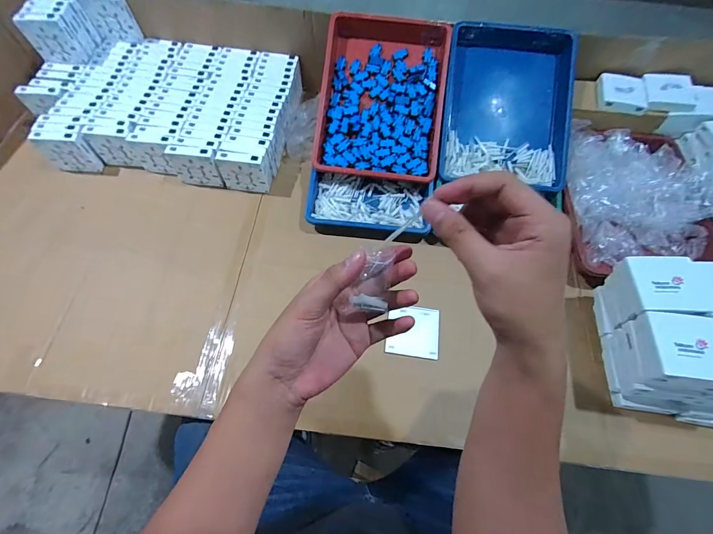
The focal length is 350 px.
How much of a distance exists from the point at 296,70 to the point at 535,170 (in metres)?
0.54

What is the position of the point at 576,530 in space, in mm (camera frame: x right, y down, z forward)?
(762, 913, 1210)

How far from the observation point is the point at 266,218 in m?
0.69

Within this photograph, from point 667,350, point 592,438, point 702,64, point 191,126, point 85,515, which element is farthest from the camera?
point 85,515

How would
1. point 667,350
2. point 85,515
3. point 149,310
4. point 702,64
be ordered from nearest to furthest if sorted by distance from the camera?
point 667,350 → point 149,310 → point 702,64 → point 85,515

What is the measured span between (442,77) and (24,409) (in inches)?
62.07

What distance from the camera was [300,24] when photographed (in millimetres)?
729

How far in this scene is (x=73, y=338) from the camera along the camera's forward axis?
0.58 m

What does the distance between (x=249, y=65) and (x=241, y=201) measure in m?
0.31

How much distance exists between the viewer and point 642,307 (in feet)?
1.55

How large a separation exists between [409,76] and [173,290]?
0.59m

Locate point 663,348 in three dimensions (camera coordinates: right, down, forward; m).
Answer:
(0.384, 0.102, 0.436)

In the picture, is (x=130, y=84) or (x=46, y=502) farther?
(x=46, y=502)

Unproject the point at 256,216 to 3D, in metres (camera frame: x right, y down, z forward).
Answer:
(-0.197, -0.100, 0.688)

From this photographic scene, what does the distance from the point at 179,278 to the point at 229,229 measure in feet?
0.41

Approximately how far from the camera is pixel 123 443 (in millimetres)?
1151

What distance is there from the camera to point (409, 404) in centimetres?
54.4

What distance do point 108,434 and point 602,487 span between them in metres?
1.65

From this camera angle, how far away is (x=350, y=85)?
2.260 ft

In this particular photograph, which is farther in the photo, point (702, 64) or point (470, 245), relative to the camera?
point (702, 64)

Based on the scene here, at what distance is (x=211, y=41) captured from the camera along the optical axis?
0.77 meters

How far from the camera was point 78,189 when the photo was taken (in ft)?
2.25

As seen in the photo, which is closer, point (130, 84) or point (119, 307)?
point (119, 307)
